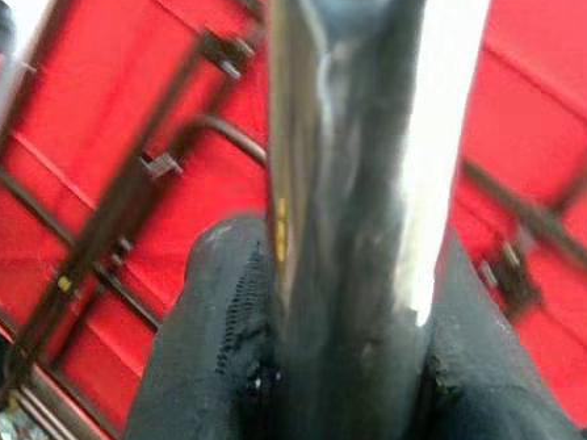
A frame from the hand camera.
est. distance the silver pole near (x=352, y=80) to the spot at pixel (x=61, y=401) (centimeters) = 99.7
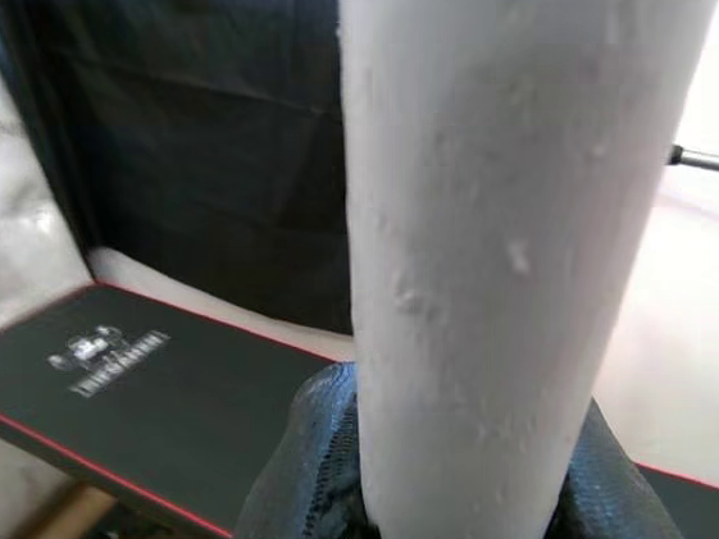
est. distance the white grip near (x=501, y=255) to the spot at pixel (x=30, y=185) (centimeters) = 109.3
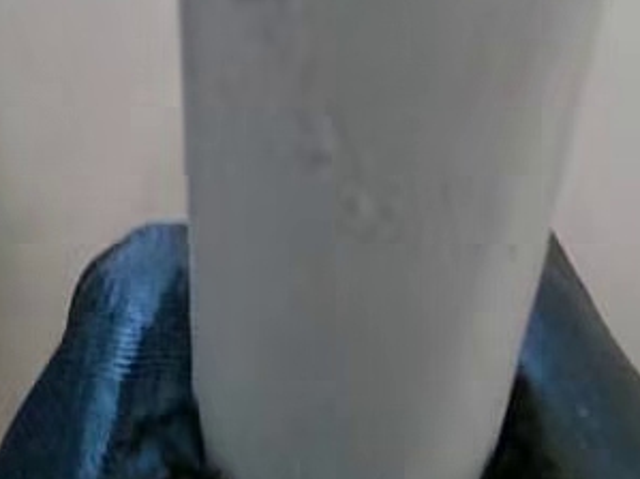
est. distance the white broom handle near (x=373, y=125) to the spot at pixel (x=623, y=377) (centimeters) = 3.0
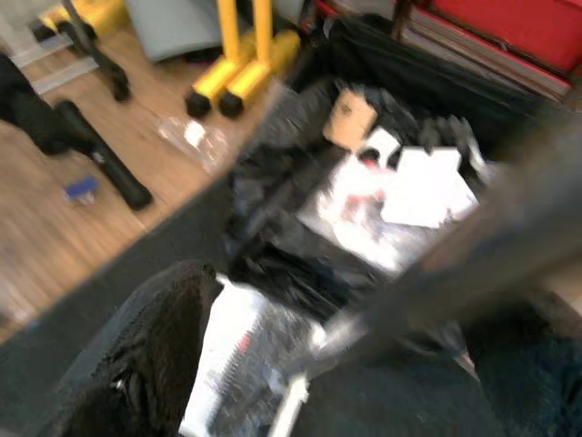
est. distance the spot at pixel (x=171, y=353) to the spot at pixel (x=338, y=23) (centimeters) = 69.7
